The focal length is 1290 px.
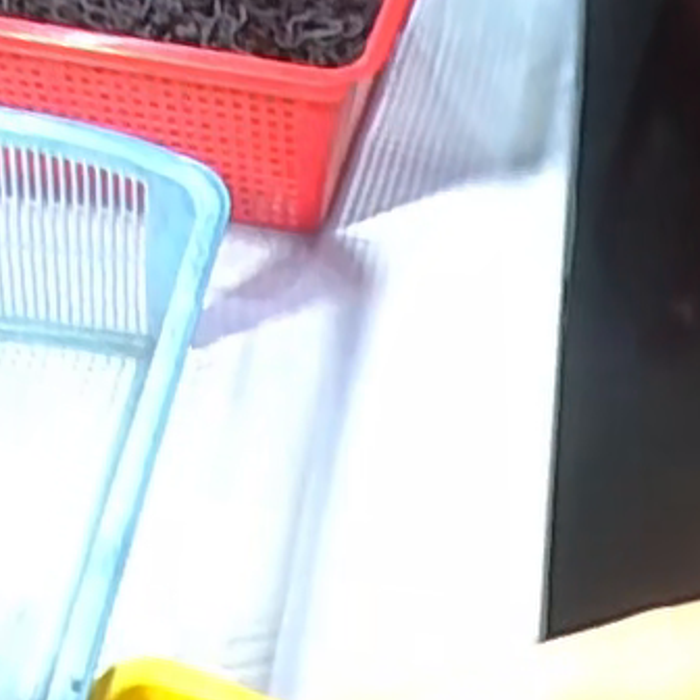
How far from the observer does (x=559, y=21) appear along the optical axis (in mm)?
864

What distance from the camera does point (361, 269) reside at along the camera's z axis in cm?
69.7

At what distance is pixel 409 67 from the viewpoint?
2.782 feet

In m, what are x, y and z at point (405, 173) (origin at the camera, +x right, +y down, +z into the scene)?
(0.032, -0.104, 0.761)

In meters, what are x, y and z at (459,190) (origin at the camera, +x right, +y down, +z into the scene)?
(0.063, -0.092, 0.748)

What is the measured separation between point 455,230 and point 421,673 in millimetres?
258

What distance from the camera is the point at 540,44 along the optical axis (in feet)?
2.76

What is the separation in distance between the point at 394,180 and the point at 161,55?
0.635 ft

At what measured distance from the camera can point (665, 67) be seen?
1582 millimetres

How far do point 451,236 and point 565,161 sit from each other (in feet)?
0.27

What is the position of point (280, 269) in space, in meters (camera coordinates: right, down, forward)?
(-0.038, -0.043, 0.696)

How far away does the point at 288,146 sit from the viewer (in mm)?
652

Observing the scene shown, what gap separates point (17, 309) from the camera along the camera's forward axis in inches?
26.22

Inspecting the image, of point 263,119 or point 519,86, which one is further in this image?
point 519,86

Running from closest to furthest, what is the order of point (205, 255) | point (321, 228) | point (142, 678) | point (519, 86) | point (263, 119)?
point (142, 678) < point (205, 255) < point (263, 119) < point (321, 228) < point (519, 86)

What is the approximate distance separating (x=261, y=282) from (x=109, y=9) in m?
0.23

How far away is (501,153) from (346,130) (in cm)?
16.9

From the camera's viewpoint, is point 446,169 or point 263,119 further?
point 446,169

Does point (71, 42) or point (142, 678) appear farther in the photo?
point (71, 42)

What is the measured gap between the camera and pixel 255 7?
2.710ft

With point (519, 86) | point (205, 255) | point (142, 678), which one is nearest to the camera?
point (142, 678)

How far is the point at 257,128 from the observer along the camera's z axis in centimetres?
64.3
